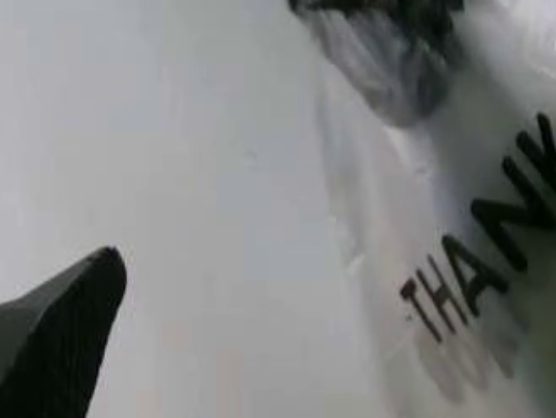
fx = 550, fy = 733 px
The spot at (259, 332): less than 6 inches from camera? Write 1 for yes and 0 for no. 0
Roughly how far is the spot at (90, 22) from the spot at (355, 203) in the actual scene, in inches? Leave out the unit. 7.7
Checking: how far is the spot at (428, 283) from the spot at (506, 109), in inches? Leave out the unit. 3.2
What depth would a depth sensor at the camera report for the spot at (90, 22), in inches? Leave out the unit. 14.3
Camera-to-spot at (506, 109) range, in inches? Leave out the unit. 8.8
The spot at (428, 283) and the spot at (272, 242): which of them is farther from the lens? spot at (272, 242)
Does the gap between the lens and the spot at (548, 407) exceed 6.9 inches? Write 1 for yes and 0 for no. 1
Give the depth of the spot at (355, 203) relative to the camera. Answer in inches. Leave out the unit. 11.8
